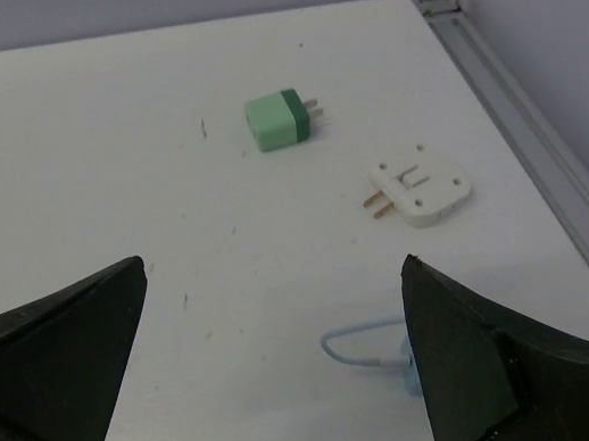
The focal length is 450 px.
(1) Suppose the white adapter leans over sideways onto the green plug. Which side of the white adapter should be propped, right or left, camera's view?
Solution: left
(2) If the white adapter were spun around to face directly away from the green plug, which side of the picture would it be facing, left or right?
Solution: right
